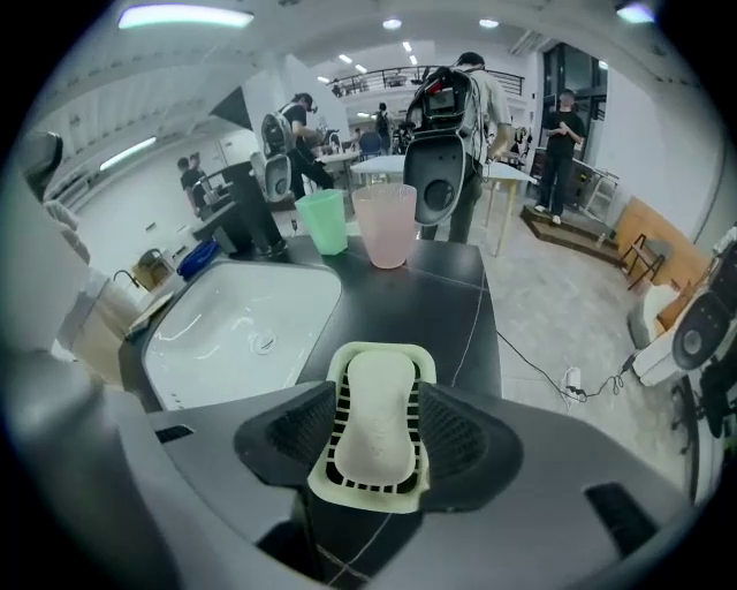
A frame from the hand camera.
I need to know: is the surface at 472,234 nearer the camera than the surface at 509,266 is?
No.
how far away is the surface at 495,293 from the camera in this shot
Use meters. A rough figure will do.
1.2 m.
I'd like the distance from the camera to the surface at 499,207. Use meters. A rough figure will do.
2.2 m.
What depth does the camera see the surface at 502,173 at, in meters? A rough figure will do.
1.0 m.
what is distance of the surface at 487,262 to the camera
Use meters. A rough figure will do.
1.5 m.
